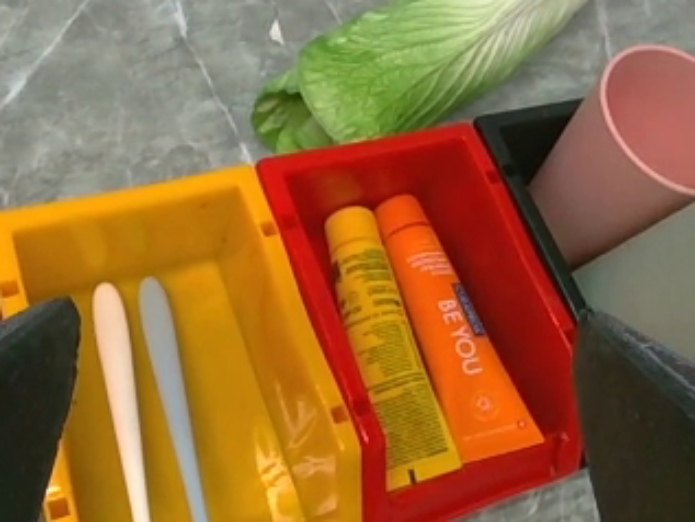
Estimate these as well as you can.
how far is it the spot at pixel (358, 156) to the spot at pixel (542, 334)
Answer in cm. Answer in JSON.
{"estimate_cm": 12.3}
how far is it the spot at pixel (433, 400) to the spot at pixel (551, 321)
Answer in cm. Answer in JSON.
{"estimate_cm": 6.7}
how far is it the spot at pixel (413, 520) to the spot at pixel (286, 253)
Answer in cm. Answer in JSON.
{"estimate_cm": 13.3}
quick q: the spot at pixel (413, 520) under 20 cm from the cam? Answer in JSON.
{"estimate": false}
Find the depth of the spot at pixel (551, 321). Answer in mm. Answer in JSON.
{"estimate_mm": 406}
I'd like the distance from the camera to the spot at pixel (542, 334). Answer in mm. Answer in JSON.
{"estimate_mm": 413}
